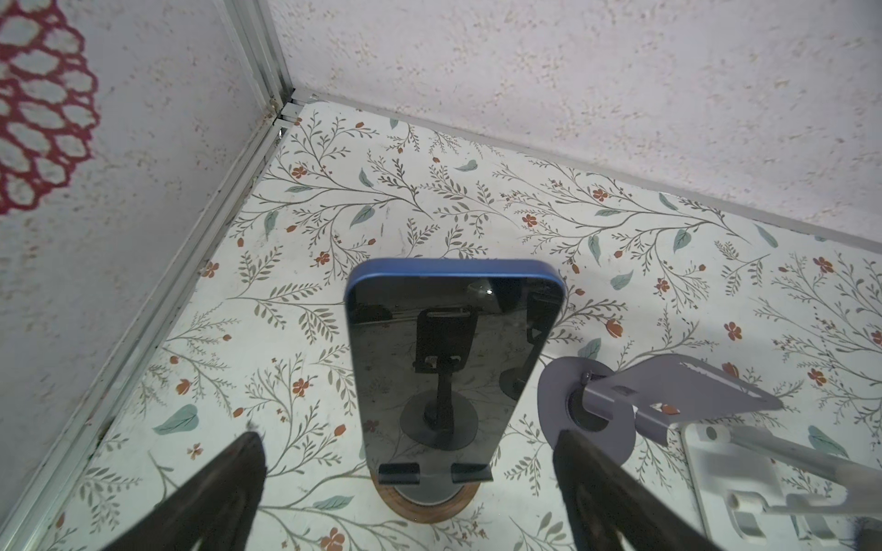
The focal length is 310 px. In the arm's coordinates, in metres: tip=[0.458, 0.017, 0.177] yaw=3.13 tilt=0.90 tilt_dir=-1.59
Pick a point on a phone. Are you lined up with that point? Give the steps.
Phone: at (451, 324)
Going straight down, the gripper lands at: (410, 442)
Error right in the image ~ 0.013 m
Error up in the image ~ 0.034 m
Image right, in the arm's axes = (cos(yaw), sin(yaw)) = (cos(3.13), sin(3.13)) = (-1.000, 0.012)
Image up, in the arm's axes = (-sin(yaw), cos(yaw)) = (-0.012, -1.000)
Move = error right * image right + error up * image up = 0.013 * (-1.000, 0.012) + 0.034 * (-0.012, -1.000) = (-0.013, -0.034) m
New position = tip + move = (0.458, 0.017) + (-0.013, -0.034) = (0.445, -0.017) m
Distance to move = sqrt((-0.013)**2 + (-0.034)**2) = 0.036 m
Lined up (within 0.02 m)? 0.036 >= 0.02, so no
